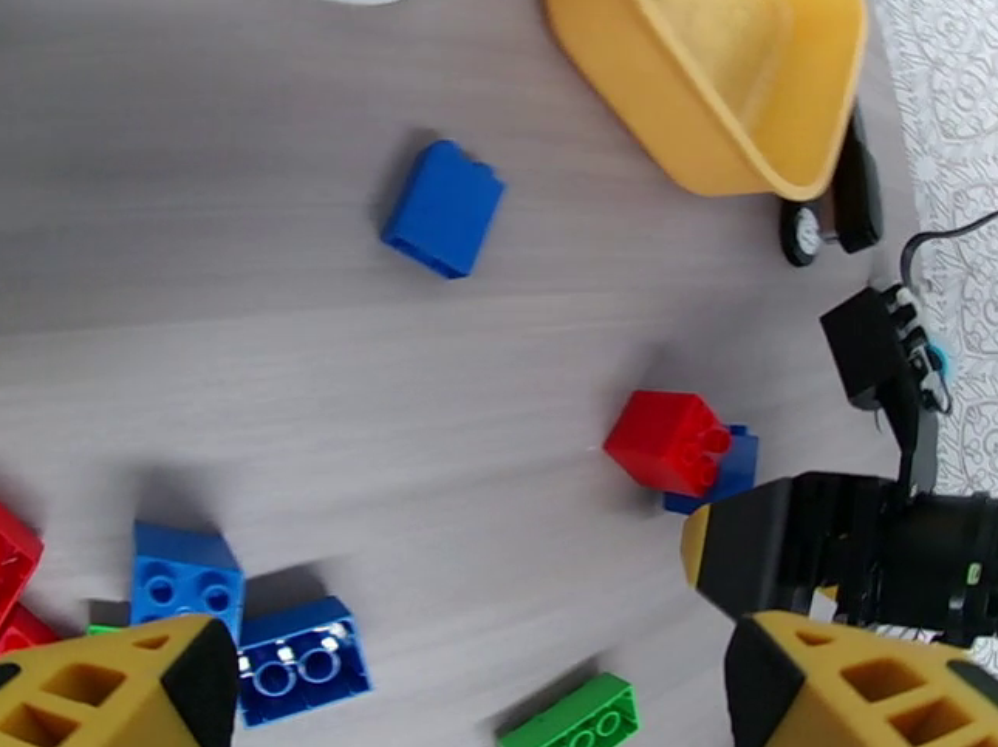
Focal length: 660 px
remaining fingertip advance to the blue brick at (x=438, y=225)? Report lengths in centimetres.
15.7 cm
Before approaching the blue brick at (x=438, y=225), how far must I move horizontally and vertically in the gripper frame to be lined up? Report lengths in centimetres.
left: 0.8 cm and up: 2.4 cm
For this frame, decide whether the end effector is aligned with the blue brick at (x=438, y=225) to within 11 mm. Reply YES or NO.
NO
